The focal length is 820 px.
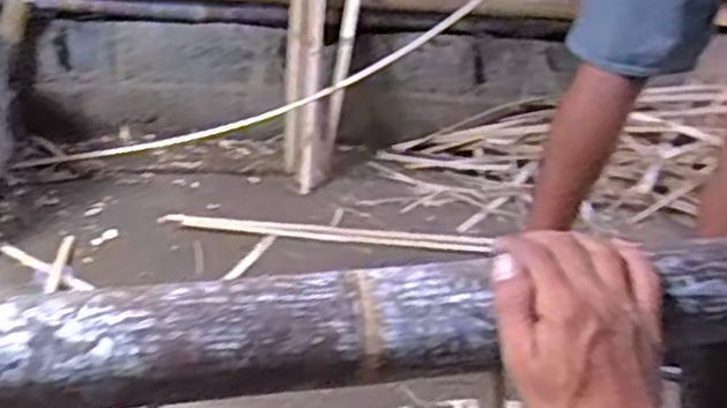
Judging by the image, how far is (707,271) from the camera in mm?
563

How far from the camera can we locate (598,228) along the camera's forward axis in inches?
74.48

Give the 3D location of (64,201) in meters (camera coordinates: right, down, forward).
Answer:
(-0.664, -0.004, 1.756)

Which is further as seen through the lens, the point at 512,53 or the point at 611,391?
the point at 512,53

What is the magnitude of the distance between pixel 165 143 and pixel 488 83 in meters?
0.857

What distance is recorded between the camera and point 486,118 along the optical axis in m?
2.217

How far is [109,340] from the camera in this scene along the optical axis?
0.456 metres

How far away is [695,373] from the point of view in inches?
24.77

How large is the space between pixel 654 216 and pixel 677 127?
0.230 m

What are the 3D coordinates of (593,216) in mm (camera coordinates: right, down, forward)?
(512, 26, 1932)

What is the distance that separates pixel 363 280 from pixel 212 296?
0.309ft

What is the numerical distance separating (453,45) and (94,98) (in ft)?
3.093

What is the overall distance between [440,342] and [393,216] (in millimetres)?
1360

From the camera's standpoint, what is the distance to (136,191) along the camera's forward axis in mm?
1813

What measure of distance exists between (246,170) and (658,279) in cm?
151.4

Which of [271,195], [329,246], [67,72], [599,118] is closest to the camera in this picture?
[599,118]

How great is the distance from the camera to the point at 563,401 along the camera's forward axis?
478 mm

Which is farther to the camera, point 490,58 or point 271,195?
point 490,58

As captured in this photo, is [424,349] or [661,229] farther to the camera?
[661,229]

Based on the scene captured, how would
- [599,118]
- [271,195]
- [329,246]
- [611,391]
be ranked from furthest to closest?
[271,195] → [329,246] → [599,118] → [611,391]

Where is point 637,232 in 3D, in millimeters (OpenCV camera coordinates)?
(596, 61, 1901)

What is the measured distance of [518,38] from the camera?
205.9 cm

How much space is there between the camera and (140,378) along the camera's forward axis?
1.512ft
